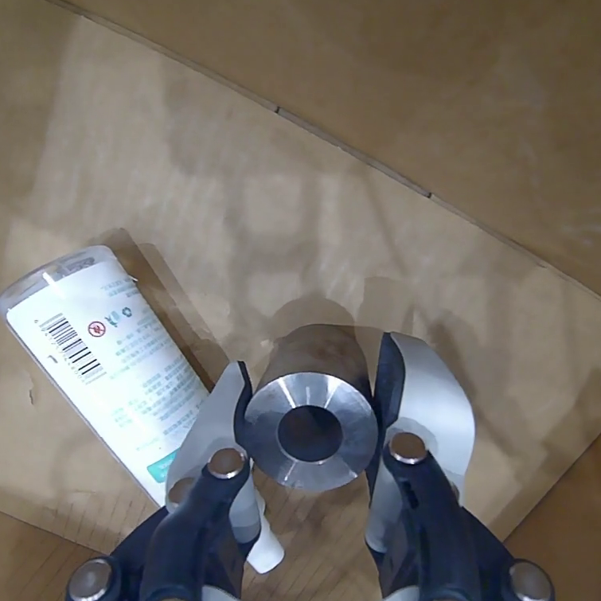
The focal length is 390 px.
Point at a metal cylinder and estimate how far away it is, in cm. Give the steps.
Pixel: (311, 429)
Edge pixels: (247, 407), (372, 407)
Span in pixels = 372 - 247 = 125 px
Real span ≈ 3.3 cm
Distance from the camera = focal length * real span / span in pixels = 390 * 3.3 / 125 = 10.3 cm
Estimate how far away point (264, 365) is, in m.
0.155
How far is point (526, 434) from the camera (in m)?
0.162
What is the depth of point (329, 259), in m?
0.141
